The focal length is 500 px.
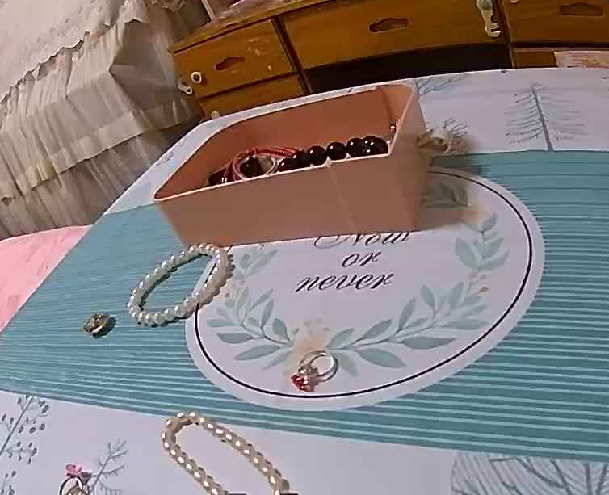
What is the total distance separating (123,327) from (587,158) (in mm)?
325

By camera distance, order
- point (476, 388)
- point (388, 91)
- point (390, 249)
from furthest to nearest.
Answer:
point (388, 91), point (390, 249), point (476, 388)

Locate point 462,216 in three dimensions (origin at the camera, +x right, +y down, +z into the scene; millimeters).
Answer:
(90, -21, 274)

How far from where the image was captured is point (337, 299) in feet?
0.817

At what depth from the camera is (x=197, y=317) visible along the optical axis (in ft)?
0.920

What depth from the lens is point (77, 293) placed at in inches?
14.81

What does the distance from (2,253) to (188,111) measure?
682 mm

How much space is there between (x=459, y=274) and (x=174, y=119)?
131.6 centimetres

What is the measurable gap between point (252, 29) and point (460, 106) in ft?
2.880

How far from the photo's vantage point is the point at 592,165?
0.912ft

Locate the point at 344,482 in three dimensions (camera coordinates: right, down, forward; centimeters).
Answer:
(1.6, 8.3, 16.2)

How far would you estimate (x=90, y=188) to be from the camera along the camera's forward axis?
1574 millimetres

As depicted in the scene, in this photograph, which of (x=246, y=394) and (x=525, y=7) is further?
(x=525, y=7)

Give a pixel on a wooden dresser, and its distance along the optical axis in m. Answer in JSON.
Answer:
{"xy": [421, 30], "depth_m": 0.988}

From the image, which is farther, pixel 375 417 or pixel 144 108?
pixel 144 108

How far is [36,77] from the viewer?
1.460 meters

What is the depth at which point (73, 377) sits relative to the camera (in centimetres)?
27.9

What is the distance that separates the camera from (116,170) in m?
1.484

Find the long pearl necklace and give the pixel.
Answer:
(215, 462)
